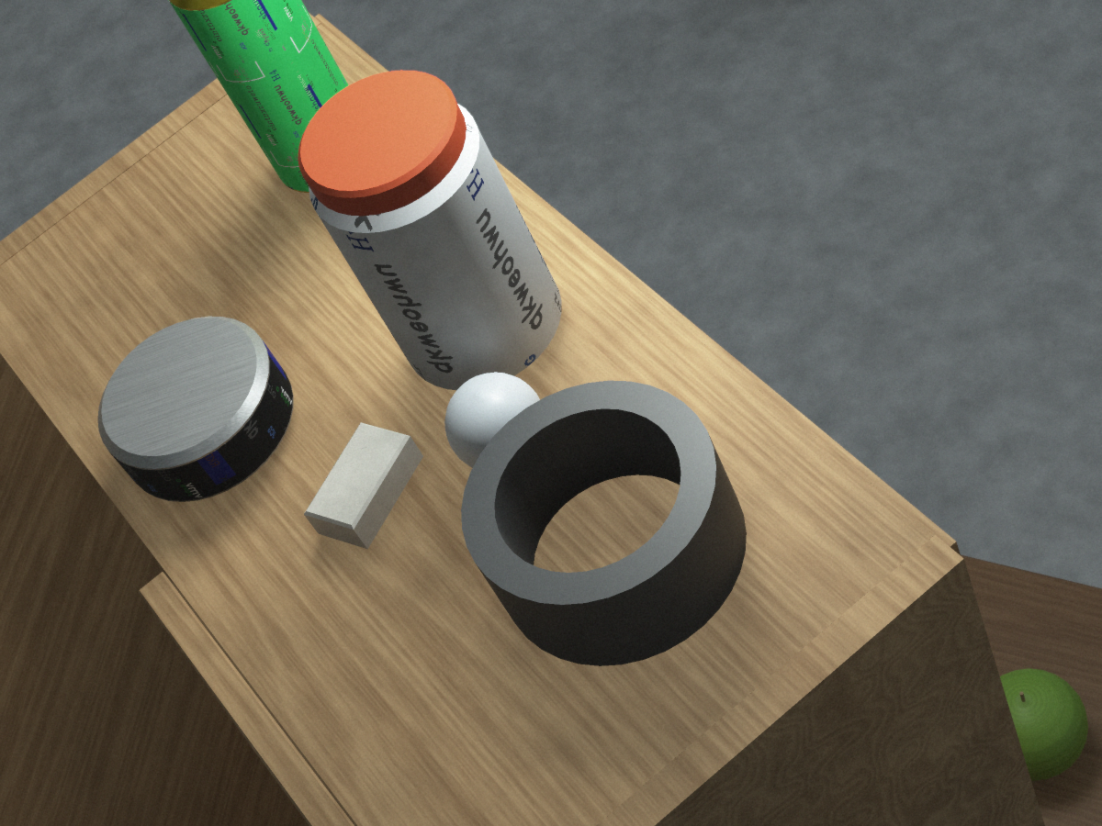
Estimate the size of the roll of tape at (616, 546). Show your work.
Actual size ≈ 11.4 cm
Opposite edges: (542, 398), (667, 649)
Size in pixels = sqrt((667 - 542)^2 + (649 - 398)^2) = 280 px
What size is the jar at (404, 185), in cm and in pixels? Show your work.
Actual size ≈ 14.0 cm
Opposite edges: (353, 83), (498, 372)
Size in pixels = sqrt((498 - 353)^2 + (372 - 83)^2) = 323 px
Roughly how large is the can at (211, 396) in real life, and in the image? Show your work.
Actual size ≈ 8.3 cm
Opposite edges: (121, 465), (271, 352)
Size in pixels = sqrt((271 - 121)^2 + (465 - 352)^2) = 188 px
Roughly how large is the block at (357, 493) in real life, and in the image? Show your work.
Actual size ≈ 5.3 cm
Opposite edges: (332, 537), (395, 432)
Size in pixels = sqrt((395 - 332)^2 + (537 - 432)^2) = 122 px
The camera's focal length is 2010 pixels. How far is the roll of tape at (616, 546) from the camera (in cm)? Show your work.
Depth = focal length * actual size / size in pixels = 2010 * 11.4 / 280 = 81.8 cm
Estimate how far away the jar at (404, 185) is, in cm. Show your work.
Depth = focal length * actual size / size in pixels = 2010 * 14.0 / 323 = 87.1 cm
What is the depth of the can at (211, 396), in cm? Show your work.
Depth = focal length * actual size / size in pixels = 2010 * 8.3 / 188 = 88.7 cm
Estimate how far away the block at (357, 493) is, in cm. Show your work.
Depth = focal length * actual size / size in pixels = 2010 * 5.3 / 122 = 87.3 cm
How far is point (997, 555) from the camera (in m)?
2.542
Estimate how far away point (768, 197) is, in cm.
302.5
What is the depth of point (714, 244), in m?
3.004
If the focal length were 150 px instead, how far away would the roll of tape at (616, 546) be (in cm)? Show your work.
Depth = focal length * actual size / size in pixels = 150 * 11.4 / 280 = 6.1 cm
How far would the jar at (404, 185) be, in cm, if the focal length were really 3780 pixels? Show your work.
Depth = focal length * actual size / size in pixels = 3780 * 14.0 / 323 = 163.8 cm
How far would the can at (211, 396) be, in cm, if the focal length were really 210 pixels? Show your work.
Depth = focal length * actual size / size in pixels = 210 * 8.3 / 188 = 9.3 cm
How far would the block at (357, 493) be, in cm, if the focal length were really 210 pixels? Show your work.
Depth = focal length * actual size / size in pixels = 210 * 5.3 / 122 = 9.1 cm
